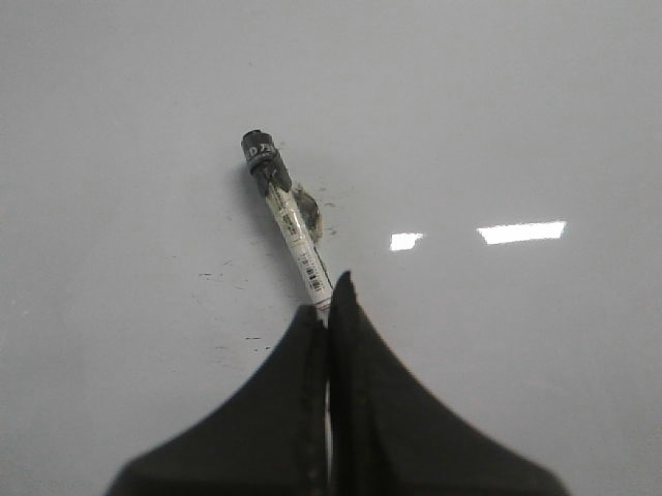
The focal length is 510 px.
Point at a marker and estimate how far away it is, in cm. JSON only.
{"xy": [267, 169], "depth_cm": 30.2}
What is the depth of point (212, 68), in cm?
34.2
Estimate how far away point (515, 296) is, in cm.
31.7
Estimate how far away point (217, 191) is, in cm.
33.4
